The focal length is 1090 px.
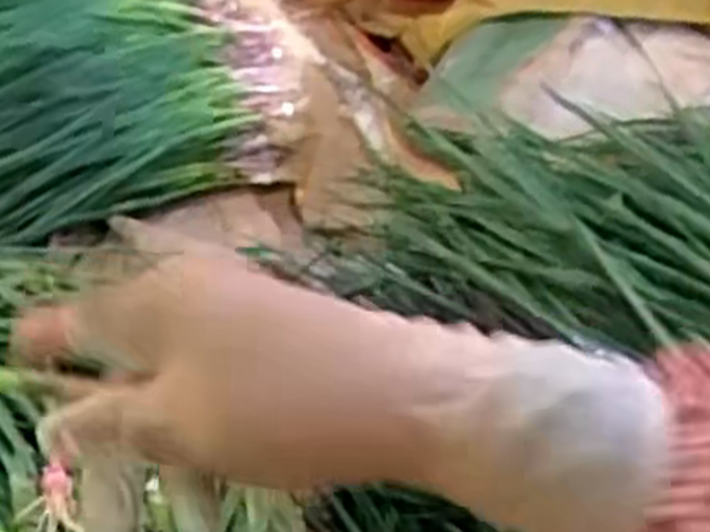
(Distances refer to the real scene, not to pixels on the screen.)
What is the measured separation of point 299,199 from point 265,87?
130mm

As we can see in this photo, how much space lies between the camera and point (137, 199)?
1116 millimetres

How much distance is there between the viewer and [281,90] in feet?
3.953

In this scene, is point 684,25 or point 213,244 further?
point 684,25

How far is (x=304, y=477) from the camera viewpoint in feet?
1.049

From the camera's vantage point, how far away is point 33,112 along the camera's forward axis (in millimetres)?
1064

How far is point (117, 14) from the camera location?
1121 millimetres

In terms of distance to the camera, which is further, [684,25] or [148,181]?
[684,25]

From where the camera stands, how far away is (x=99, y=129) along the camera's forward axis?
110.1 cm

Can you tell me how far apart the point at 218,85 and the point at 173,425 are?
895 millimetres

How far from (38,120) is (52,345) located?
752mm

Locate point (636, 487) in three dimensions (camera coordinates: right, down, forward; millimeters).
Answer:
(78, 61, 311)

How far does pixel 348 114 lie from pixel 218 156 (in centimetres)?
15.7

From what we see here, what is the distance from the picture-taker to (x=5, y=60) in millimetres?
1073

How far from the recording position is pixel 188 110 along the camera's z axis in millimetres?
1149

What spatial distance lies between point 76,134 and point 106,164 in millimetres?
42

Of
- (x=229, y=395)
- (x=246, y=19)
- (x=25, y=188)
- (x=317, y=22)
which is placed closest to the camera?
(x=229, y=395)

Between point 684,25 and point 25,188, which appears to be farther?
point 684,25

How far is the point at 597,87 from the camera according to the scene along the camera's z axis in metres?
1.231

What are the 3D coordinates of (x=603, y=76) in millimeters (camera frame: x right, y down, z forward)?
(277, -212, 1240)

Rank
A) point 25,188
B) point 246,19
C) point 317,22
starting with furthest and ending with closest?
point 317,22, point 246,19, point 25,188

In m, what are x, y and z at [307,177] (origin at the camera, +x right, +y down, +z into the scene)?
(-0.052, -0.097, 1.187)

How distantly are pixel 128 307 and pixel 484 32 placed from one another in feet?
3.301
